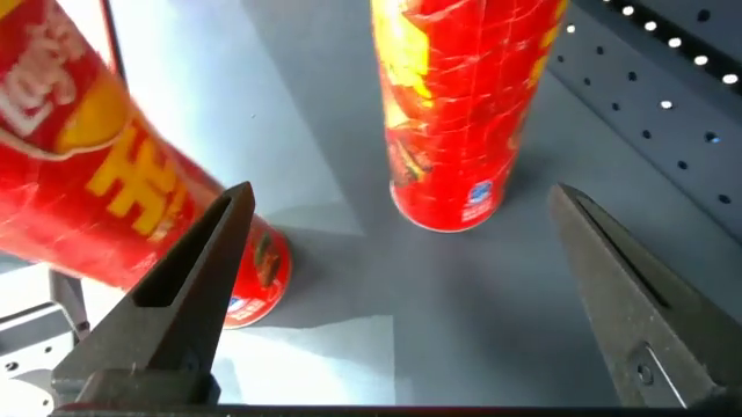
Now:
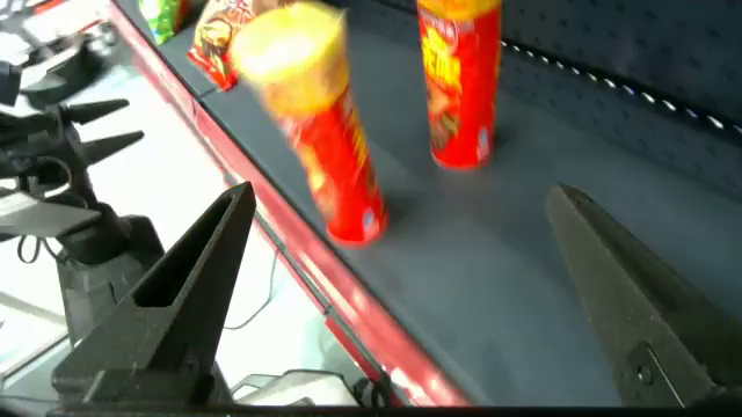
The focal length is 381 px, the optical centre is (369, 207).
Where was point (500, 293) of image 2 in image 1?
out of view
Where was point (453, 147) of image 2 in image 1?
[418, 197]
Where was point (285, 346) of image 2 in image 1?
hidden
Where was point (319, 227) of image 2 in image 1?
hidden
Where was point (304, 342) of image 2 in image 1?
hidden
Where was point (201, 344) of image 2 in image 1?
on the gripper
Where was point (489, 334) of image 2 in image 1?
out of view
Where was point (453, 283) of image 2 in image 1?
out of view
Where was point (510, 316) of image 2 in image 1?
out of view
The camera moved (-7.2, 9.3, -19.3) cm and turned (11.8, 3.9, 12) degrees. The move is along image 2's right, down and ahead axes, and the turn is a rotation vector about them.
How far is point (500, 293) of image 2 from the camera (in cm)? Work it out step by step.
In image 1: out of view, so can't triangulate
Depth: about 33.0 cm
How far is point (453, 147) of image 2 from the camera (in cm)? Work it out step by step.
In image 1: (418, 197)
Lens distortion: small
With the camera's turn undone = (418, 197) rotated by (-11.8, -3.9, -12) degrees = (397, 268)
Shift in y = 268 - 147 = 121 px
Pixels from centre = 268 - 207 = 61 px
Depth = (focal length * move down - pixels from centre * move ahead) / shift = (381 * 9.3 - 61 * (-19.3)) / 121 = (3543.3 - (-1177.3)) / 121 = 4720.6 / 121 = 39.0 cm
